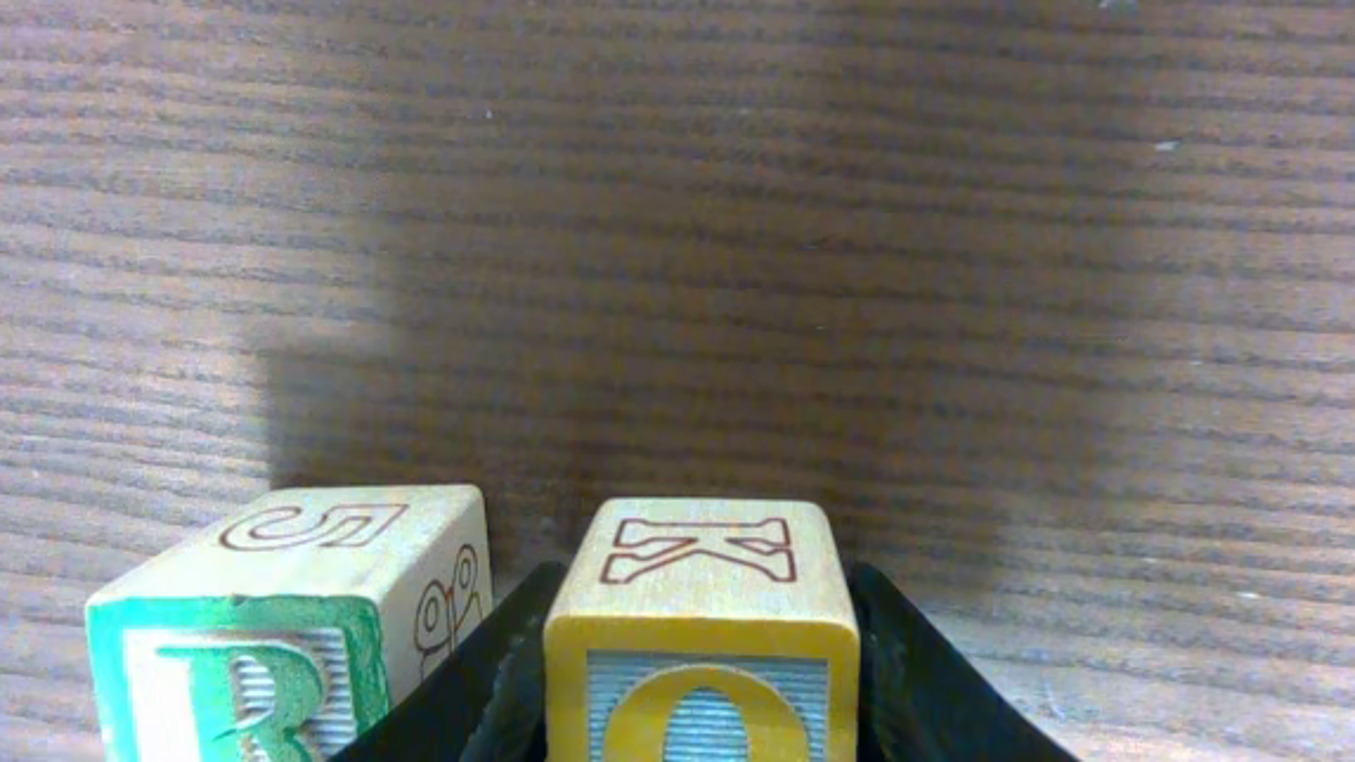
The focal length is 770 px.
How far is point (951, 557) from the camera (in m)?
0.10
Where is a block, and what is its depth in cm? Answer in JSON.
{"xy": [703, 628], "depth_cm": 6.9}
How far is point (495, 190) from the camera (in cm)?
9.5
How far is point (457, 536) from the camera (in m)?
0.09
